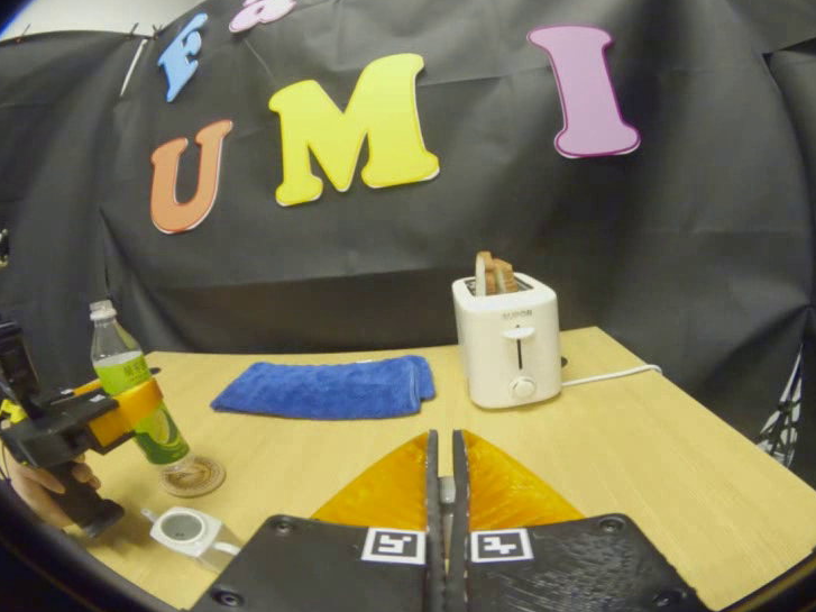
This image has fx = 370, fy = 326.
[request] Which vertical edge of the frame is not the closest one to the bottle at column 163, row 440, right or left?
[reply] right
[request] Seen from in front of a backlit sign showing this photo, does the bottle at column 163, row 440 appear to the left or right of the white toaster?
[reply] left
